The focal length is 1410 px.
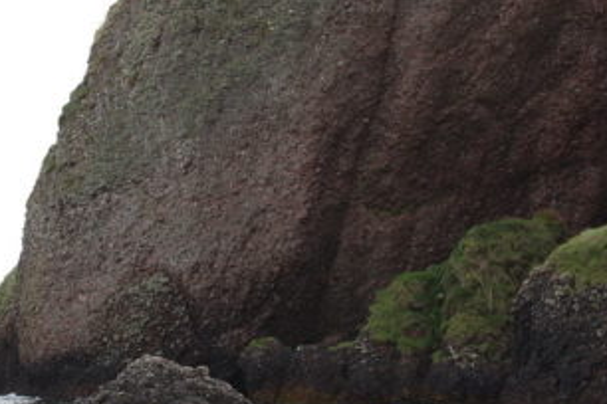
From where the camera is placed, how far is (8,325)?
47.9 meters

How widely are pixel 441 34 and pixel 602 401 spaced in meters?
20.5

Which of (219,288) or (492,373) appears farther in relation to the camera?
(219,288)

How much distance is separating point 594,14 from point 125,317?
16.4 m

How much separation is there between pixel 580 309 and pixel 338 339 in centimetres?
1658

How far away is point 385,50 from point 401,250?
19.9 ft

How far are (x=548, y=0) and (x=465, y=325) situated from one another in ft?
37.6

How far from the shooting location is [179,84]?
44230 mm

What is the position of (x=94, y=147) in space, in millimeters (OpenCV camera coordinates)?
(-6842, -1784, 45721)

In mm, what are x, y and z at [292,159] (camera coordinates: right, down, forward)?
(-325, -1258, 41557)

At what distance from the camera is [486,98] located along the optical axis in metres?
41.5

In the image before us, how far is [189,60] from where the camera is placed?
4452cm

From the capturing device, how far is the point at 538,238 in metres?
38.5

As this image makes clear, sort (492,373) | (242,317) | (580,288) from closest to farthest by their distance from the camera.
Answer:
1. (580,288)
2. (492,373)
3. (242,317)

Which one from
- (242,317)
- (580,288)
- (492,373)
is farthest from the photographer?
(242,317)

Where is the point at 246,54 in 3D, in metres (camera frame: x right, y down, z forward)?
(-1.76, -4.59, 43.67)

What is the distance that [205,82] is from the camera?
43.8 metres

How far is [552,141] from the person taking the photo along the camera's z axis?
41.5 m

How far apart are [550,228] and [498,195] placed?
9.38 feet

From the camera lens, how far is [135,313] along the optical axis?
42.0 m

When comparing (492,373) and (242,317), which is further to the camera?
(242,317)

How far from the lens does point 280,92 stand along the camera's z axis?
140 ft

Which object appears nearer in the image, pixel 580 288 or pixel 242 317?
pixel 580 288
